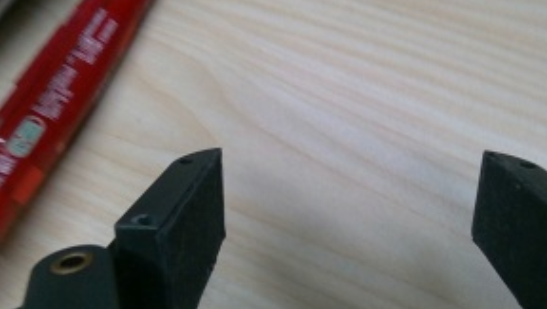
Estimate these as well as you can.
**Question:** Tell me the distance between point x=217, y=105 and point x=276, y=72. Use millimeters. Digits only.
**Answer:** 24

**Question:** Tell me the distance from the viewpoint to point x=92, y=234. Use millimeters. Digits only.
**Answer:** 128

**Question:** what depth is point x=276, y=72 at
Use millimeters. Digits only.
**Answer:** 147

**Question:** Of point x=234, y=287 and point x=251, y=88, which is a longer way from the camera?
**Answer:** point x=251, y=88

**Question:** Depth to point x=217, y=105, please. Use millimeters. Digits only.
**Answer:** 144

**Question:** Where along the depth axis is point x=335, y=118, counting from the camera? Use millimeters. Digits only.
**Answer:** 137

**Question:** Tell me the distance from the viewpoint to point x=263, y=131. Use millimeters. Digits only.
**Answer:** 137

